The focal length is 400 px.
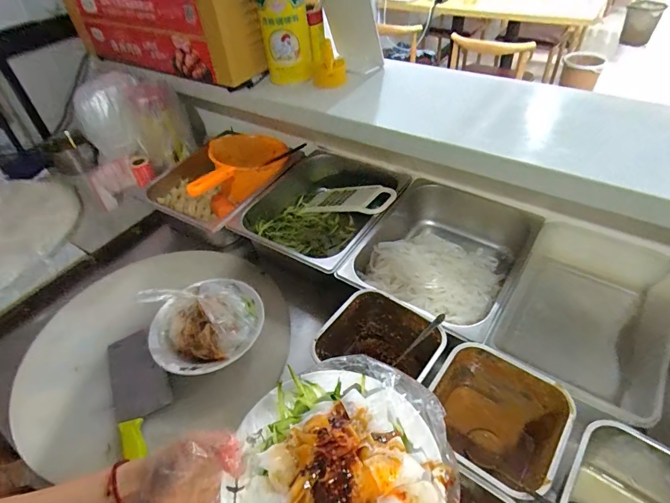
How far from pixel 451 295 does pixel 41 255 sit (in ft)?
2.563

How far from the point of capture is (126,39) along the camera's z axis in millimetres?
1019

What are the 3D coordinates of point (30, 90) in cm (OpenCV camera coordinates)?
(-81.9, -43.4, 108.8)

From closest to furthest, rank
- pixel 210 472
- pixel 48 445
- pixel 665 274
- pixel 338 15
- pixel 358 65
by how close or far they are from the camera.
pixel 210 472
pixel 48 445
pixel 665 274
pixel 338 15
pixel 358 65

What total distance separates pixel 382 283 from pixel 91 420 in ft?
1.700

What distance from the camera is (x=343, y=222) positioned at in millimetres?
892

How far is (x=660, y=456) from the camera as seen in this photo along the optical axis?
47.1 cm

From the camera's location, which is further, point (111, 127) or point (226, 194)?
point (111, 127)

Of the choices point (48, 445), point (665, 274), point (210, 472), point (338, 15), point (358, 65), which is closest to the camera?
point (210, 472)

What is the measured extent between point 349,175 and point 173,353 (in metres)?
0.569

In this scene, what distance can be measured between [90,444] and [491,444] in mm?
599

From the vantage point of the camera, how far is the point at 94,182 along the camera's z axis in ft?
3.391

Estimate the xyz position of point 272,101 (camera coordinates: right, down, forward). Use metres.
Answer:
(-0.147, -0.354, 0.955)

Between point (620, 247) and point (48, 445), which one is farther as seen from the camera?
point (620, 247)

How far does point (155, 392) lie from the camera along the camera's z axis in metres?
0.647

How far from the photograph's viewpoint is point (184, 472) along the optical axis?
342 millimetres

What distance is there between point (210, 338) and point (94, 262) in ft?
1.414

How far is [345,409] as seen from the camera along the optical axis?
1.220 feet

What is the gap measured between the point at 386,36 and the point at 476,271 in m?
2.345

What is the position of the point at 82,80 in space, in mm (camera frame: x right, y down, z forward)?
(-656, -444, 1048)

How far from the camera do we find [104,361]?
70.4cm

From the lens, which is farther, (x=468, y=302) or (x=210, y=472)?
(x=468, y=302)

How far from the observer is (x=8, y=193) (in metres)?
0.877
